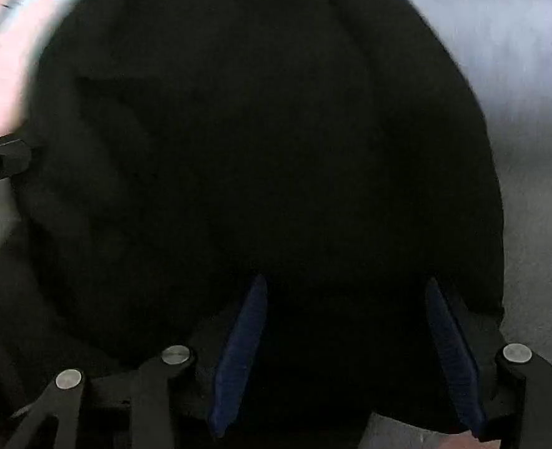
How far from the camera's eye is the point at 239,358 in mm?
92

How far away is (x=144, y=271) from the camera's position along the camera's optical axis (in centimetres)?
13.9

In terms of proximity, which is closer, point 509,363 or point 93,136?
point 509,363

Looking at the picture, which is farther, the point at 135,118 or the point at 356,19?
the point at 135,118

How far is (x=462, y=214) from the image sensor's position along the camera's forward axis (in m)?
0.109

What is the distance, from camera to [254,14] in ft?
0.425

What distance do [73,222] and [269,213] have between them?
82 mm

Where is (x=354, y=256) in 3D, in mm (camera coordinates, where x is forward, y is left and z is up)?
(122, -25, -10)

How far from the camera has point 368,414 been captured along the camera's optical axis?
0.424ft

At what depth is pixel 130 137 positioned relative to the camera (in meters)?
0.141

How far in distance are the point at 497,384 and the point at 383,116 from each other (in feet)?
0.285

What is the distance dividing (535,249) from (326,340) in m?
0.085

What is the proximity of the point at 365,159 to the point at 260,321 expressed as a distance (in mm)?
61

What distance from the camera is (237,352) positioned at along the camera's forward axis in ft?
0.301

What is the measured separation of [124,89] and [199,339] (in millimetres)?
104

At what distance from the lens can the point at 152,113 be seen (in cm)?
14.0

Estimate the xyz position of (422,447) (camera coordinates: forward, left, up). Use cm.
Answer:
(11.9, -4.9, -8.5)

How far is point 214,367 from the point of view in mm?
81

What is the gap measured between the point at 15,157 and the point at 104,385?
117 mm

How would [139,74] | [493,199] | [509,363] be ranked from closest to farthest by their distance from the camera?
[509,363]
[493,199]
[139,74]

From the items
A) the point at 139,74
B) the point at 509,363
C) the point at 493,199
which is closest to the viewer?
the point at 509,363

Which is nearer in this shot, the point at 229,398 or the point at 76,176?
the point at 229,398

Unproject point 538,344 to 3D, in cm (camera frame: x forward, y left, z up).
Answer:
(11.2, -9.2, -4.7)
